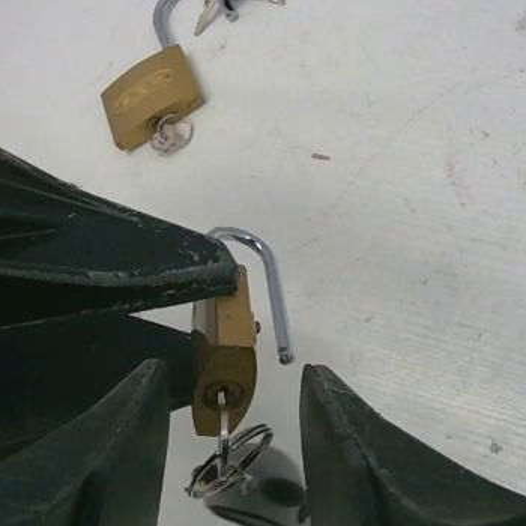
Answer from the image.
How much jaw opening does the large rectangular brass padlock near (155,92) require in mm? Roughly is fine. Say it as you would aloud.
Sixty-five millimetres
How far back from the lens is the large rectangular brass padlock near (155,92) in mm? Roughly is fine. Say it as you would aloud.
Four hundred thirty millimetres
